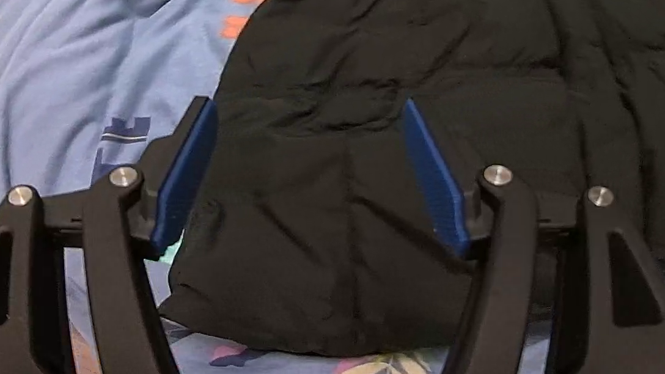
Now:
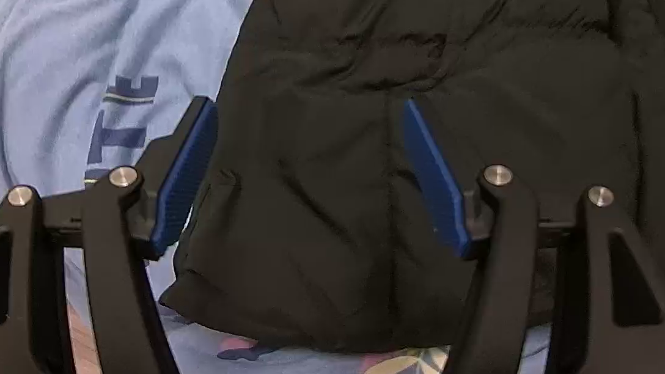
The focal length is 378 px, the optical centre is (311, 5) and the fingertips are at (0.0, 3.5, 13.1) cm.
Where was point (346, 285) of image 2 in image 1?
[314, 296]
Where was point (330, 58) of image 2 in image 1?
[297, 103]
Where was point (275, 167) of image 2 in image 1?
[252, 197]
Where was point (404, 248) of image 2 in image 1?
[363, 264]
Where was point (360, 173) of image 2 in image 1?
[324, 200]
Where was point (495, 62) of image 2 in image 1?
[444, 102]
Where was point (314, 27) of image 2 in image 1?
[284, 75]
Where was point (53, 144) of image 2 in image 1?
[56, 178]
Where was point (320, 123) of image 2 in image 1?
[289, 159]
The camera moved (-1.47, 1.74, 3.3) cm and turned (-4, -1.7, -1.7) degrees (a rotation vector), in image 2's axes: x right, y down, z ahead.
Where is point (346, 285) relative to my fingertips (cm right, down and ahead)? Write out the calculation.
Same point in image 1: (314, 296)
Lens distortion: too large to triangulate
Estimated depth: about 14.2 cm
Right of the camera: about 1.7 cm
Down from the camera: about 13.3 cm
From the fingertips = (right, down, depth) - fingertips = (1.7, 13.3, 14.2) - (0.0, 3.5, 13.1) = (1.7, 9.8, 1.1) cm
If I closed now, would that point be between the fingertips? no
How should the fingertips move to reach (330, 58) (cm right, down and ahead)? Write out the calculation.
Same point in image 1: (297, 103)
Lens distortion: small
Without the rotation = (297, 103) rotated by (4, 1.7, 1.7) degrees = (306, 75)
Shift in x = 306 - 330 = -24 px
Pixels from centre = 306 - 311 = -5 px
Depth = (focal length * move right - pixels from centre * move ahead) / shift = (378 * (-1.47) - (-5) * 3.3) / (-24) = (-555.66 - (-16.5)) / (-24) = -539.16 / (-24) = 22.5 cm
Right of the camera = (x - centre x) * depth / focal length = (330 - 311) * 22.5 / 378 = 1.1 cm
Down from the camera = (y - centre y) * depth / focal length = (58 - 5) * 22.5 / 378 = 3.2 cm
From the fingertips = (right, down, depth) - fingertips = (1.1, 3.2, 22.5) - (0.0, 3.5, 13.1) = (1.1, -0.3, 9.4) cm
If I closed now, would that point be between the fingertips? no
